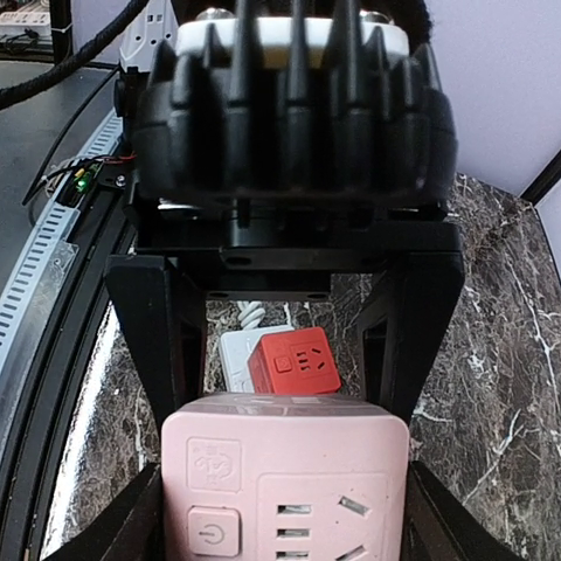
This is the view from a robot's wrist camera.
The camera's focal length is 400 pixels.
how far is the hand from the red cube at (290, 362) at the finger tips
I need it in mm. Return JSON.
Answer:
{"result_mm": 233}
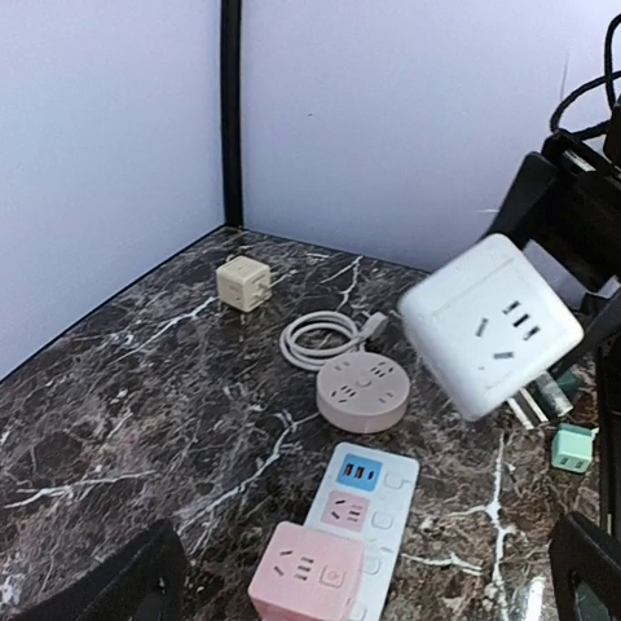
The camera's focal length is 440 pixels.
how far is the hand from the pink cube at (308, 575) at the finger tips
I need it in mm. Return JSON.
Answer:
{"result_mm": 181}
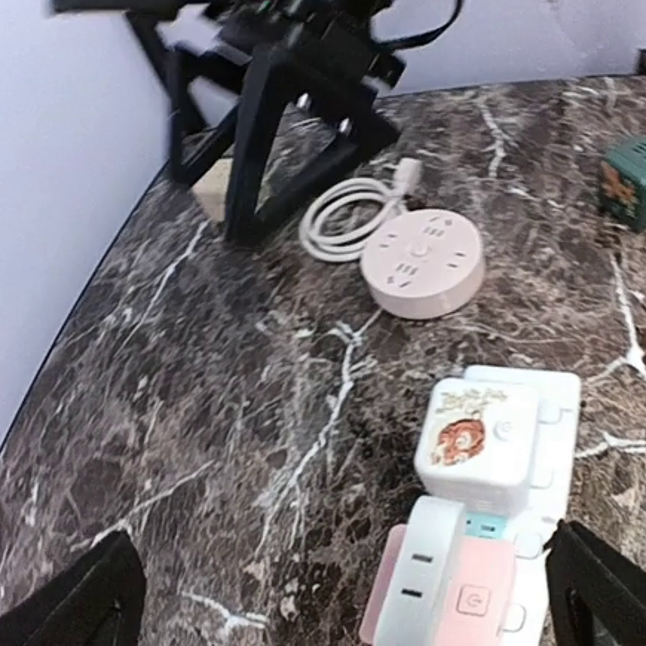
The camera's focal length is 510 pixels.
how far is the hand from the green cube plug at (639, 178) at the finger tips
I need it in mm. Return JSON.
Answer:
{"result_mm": 379}
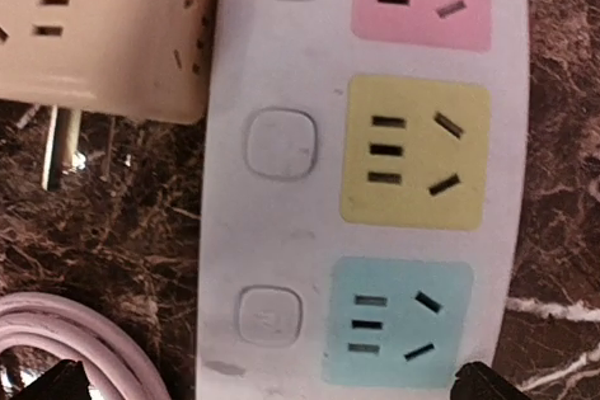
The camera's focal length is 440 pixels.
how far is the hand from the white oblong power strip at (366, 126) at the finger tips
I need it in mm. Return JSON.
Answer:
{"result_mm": 66}
